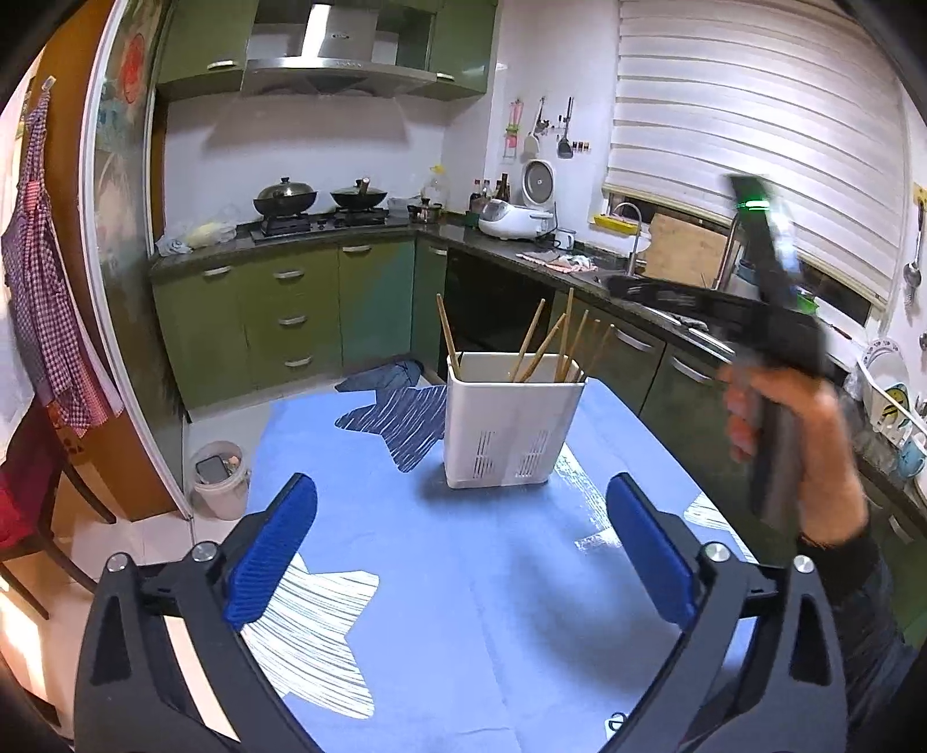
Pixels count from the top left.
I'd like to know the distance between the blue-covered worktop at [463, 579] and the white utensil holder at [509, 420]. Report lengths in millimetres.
My estimate is 173 mm.
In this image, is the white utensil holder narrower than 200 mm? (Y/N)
Y.
